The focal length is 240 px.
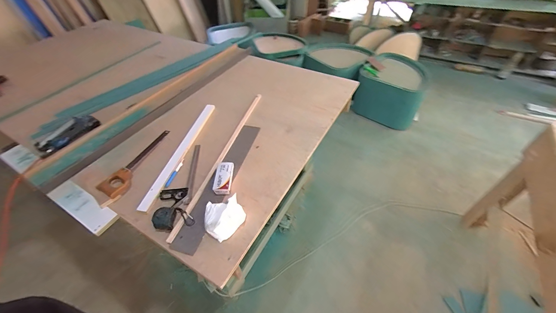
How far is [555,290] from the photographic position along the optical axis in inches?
30.25

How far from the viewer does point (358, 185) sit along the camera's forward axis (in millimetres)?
1805

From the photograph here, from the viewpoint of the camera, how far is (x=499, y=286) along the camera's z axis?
124.6cm

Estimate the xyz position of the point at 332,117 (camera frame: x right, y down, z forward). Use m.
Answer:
(0.258, -0.184, 1.137)

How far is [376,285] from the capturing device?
135.9 centimetres

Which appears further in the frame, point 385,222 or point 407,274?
point 385,222

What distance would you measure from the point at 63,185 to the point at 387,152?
2.06 meters

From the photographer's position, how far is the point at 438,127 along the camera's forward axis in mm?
2238

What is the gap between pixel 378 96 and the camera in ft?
6.92

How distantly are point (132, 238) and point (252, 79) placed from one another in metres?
1.32

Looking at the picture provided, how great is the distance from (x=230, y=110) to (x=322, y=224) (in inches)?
38.20

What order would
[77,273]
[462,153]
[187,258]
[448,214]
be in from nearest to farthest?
[187,258]
[77,273]
[448,214]
[462,153]

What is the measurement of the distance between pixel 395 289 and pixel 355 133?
121.1 cm

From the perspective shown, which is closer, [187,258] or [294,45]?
[187,258]

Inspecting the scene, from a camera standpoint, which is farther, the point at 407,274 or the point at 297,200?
the point at 297,200

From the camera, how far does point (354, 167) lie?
1.89 metres

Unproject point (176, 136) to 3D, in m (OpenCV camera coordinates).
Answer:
(-0.455, -0.092, 1.076)

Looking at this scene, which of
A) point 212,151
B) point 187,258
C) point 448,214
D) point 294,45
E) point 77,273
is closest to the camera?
point 187,258

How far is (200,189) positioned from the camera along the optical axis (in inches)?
34.57

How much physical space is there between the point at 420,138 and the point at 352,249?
4.147 feet

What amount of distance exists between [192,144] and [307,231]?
966 millimetres

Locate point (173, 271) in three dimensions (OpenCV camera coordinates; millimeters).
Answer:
(-625, 692, 1437)

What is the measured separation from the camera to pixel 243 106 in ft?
3.95
